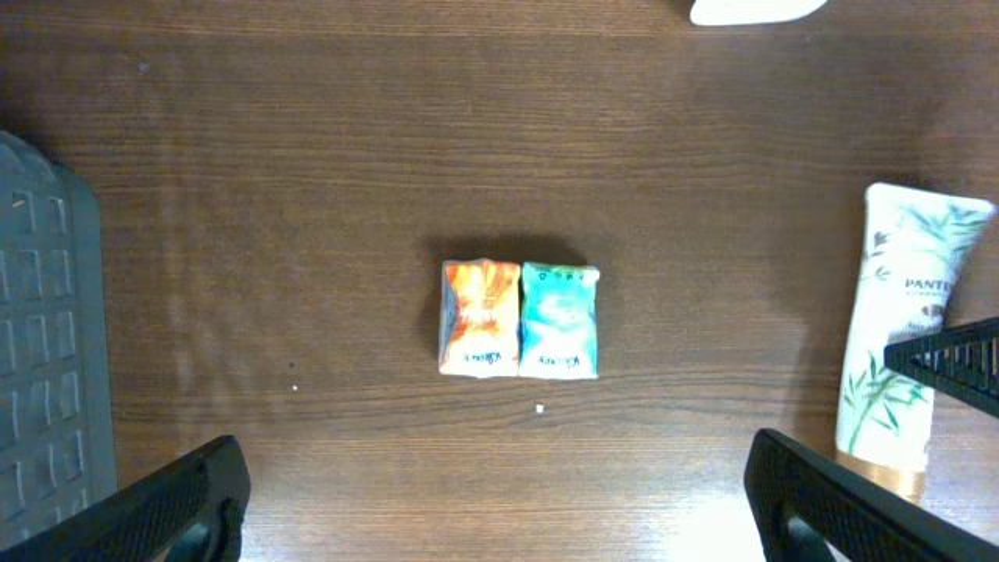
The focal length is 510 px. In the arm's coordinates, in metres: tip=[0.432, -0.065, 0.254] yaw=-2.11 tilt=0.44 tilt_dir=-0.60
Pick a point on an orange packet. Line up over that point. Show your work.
Orange packet: at (479, 303)
Going straight down, the gripper lands at: (489, 327)
Gap right in the image ≈ -0.006 m
Gap up in the image ≈ 0.016 m
Image right, in the arm's axes = (cos(yaw), sin(yaw)) = (cos(-2.11), sin(-2.11)) = (-0.513, -0.858)
Image up, in the arm's axes = (-sin(yaw), cos(yaw)) = (0.858, -0.513)
Move = gap right × image right + gap up × image up = -0.006 × (-0.513, -0.858) + 0.016 × (0.858, -0.513) = (0.017, -0.003) m
Target = tip + move = (0.432, -0.065) + (0.017, -0.003) = (0.449, -0.068) m
Length of the move = √(0.017² + (-0.003)²) = 0.017 m
Lined up to begin with (within 0.02 m)? 0.017 < 0.02, so yes
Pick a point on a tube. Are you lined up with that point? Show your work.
Tube: at (924, 228)
Going straight down, the gripper lands at: (489, 327)
Gap right in the image ≈ 0.306 m
Gap up in the image ≈ 0.070 m
Image right, in the arm's axes = (cos(yaw), sin(yaw)) = (cos(-2.11), sin(-2.11)) = (-0.513, -0.858)
Image up, in the arm's axes = (-sin(yaw), cos(yaw)) = (0.858, -0.513)
Move = gap right × image right + gap up × image up = 0.306 × (-0.513, -0.858) + 0.070 × (0.858, -0.513) = (-0.097, -0.298) m
Target = tip + move = (0.432, -0.065) + (-0.097, -0.298) = (0.335, -0.363) m
Length of the move = √((-0.097)² + (-0.298)²) = 0.313 m
Lined up (within 0.02 m)? 0.313 ≥ 0.02, so no
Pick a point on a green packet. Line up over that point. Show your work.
Green packet: at (559, 286)
Going straight down, the gripper lands at: (489, 327)
Gap right in the image ≈ 0.045 m
Gap up in the image ≈ 0.027 m
Image right, in the arm's axes = (cos(yaw), sin(yaw)) = (cos(-2.11), sin(-2.11)) = (-0.513, -0.858)
Image up, in the arm's axes = (-sin(yaw), cos(yaw)) = (0.858, -0.513)
Move = gap right × image right + gap up × image up = 0.045 × (-0.513, -0.858) + 0.027 × (0.858, -0.513) = (0.000, -0.052) m
Target = tip + move = (0.432, -0.065) + (0.000, -0.052) = (0.432, -0.117) m
Length of the move = √(0.000² + (-0.052)²) = 0.052 m
Lined up to begin with (within 0.02 m)? 0.052 ≥ 0.02, so no
